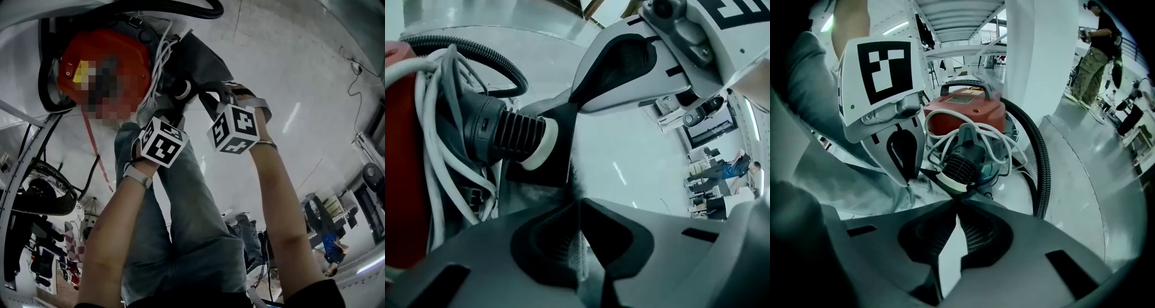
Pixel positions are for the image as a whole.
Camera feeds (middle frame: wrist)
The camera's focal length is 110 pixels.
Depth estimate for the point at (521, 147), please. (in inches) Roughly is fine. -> 4in
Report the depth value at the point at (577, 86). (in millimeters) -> 101mm
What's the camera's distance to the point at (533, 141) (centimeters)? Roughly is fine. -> 10cm
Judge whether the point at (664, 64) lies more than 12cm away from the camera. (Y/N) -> N
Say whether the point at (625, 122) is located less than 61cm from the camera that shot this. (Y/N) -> N
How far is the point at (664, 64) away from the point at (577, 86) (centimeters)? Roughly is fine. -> 8cm
